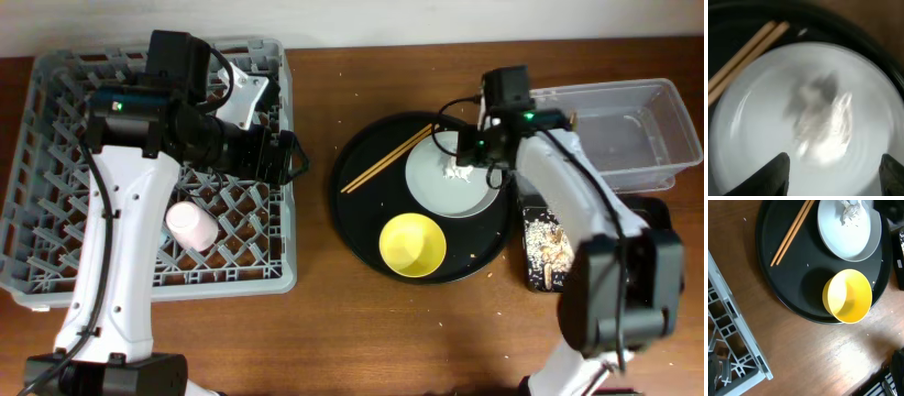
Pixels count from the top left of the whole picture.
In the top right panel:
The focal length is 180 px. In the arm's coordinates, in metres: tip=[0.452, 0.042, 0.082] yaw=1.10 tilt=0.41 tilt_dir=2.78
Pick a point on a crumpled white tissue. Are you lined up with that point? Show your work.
Crumpled white tissue: at (824, 117)
Going straight down, the gripper lands at: (837, 130)
Gap right in the image ≈ -0.013 m
Gap up in the image ≈ 0.012 m
Image right, in the arm's axes = (cos(yaw), sin(yaw)) = (cos(1.10), sin(1.10)) = (0.454, 0.891)
Image up, in the arm's axes = (-sin(yaw), cos(yaw)) = (-0.891, 0.454)
Move = gap right × image right + gap up × image up = -0.013 × (0.454, 0.891) + 0.012 × (-0.891, 0.454) = (-0.017, -0.006) m
New position = tip + move = (0.452, 0.042) + (-0.017, -0.006) = (0.435, 0.036) m
Length of the move = √((-0.017)² + (-0.006)²) = 0.018 m
Lined up (within 0.02 m)? 0.018 < 0.02, so yes
